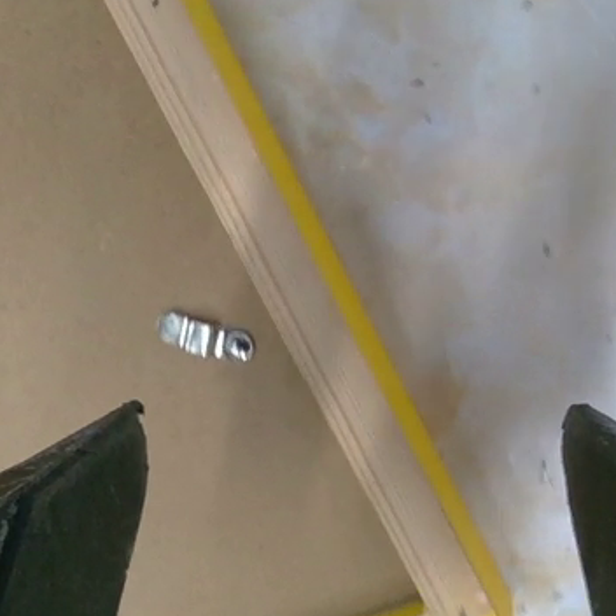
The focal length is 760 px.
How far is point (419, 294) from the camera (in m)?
0.18
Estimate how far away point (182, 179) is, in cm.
17.9
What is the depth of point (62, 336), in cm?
19.2
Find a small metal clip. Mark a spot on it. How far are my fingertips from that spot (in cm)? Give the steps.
Where the fingertips would meet: at (354, 423), depth ≈ 14.9 cm
Small metal clip: at (212, 340), depth ≈ 18.8 cm
Ahead = object depth − fingertip depth = 18.8 − 14.9 = 3.9 cm
Right of the fingertips ≈ -3.6 cm
Down from the fingertips ≈ -1.5 cm
Total distance = √(ahead² + right² + down²) = √(3.9² + (-3.6)² + (-1.5)²) = 5.5 cm
